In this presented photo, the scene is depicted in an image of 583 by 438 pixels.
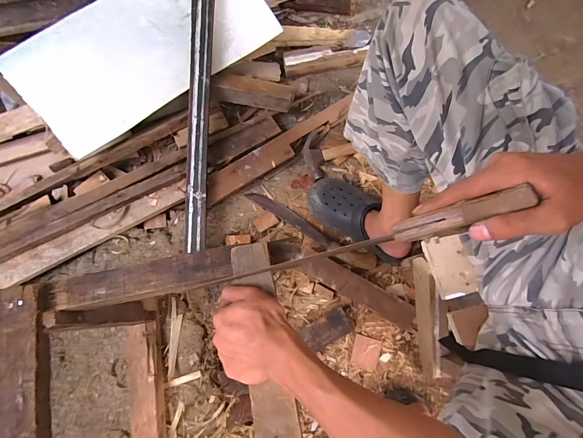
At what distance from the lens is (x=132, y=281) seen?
0.44 meters

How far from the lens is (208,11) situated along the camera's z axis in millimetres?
745

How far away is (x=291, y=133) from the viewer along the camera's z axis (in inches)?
31.66

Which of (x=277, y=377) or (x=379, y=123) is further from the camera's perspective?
(x=379, y=123)

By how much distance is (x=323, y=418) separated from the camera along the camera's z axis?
0.28 m

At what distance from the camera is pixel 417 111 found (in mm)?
437

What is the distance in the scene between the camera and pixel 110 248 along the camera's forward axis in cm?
79.0

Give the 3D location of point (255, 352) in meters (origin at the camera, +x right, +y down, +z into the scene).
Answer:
(-0.040, 0.148, 0.352)

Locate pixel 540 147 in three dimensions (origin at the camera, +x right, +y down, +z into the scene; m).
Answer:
(0.298, -0.085, 0.378)

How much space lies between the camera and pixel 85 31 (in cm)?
71.9

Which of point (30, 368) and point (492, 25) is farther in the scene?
point (492, 25)

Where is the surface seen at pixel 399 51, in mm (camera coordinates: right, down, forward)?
(139, -215, 406)

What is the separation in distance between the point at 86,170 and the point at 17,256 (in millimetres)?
251

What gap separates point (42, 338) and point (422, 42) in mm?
617

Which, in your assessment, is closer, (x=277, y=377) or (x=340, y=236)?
(x=277, y=377)

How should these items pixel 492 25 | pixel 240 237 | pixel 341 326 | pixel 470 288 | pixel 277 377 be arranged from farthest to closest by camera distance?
pixel 492 25 > pixel 240 237 > pixel 341 326 > pixel 470 288 > pixel 277 377

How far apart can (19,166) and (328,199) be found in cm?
80.0

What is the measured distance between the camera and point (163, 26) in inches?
30.06

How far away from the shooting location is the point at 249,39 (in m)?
0.80

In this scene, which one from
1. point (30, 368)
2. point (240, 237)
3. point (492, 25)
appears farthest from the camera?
point (492, 25)

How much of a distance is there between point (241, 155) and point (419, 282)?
1.642 ft

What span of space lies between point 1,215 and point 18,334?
1.806 feet

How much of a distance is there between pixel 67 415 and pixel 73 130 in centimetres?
64.5
